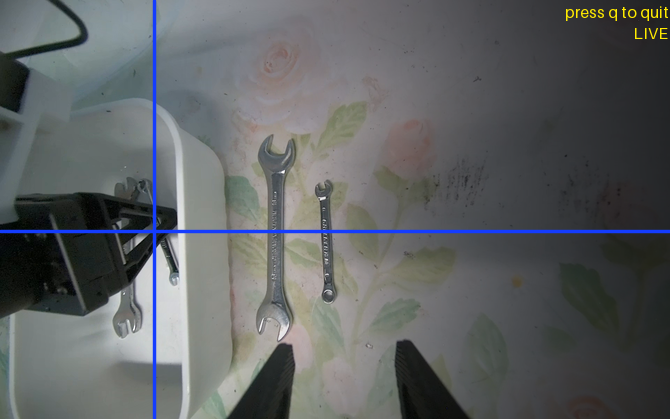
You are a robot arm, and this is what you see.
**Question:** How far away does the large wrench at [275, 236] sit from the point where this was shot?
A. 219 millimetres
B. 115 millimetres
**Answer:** A. 219 millimetres

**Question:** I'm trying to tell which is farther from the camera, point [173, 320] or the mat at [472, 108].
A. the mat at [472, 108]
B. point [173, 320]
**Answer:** B. point [173, 320]

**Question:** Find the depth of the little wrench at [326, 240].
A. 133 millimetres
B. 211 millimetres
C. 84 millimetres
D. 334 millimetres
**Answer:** B. 211 millimetres

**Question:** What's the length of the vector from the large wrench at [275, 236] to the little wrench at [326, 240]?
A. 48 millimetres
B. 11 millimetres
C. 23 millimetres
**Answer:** A. 48 millimetres

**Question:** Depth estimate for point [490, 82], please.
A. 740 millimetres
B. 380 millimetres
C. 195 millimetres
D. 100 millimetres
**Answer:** C. 195 millimetres

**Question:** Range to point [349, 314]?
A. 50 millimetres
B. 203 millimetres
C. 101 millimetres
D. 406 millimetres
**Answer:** B. 203 millimetres

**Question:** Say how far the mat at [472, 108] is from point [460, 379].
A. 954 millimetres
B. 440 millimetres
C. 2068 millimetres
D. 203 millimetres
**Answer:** D. 203 millimetres

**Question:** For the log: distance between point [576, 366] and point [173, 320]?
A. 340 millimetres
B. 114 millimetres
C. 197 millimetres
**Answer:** A. 340 millimetres

